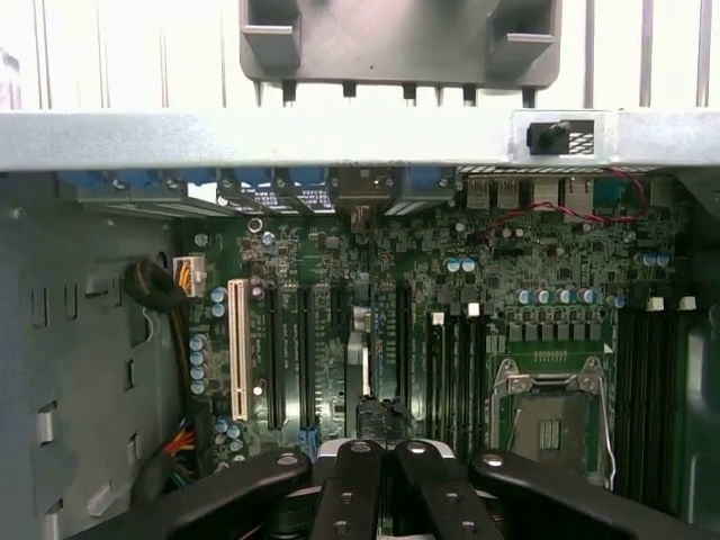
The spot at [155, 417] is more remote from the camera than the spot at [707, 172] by 0.034 m.
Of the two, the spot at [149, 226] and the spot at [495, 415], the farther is the spot at [495, 415].
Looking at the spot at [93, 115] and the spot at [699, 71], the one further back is the spot at [699, 71].
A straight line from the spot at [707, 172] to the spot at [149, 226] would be 0.287 m long.
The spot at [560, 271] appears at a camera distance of 0.280 m.
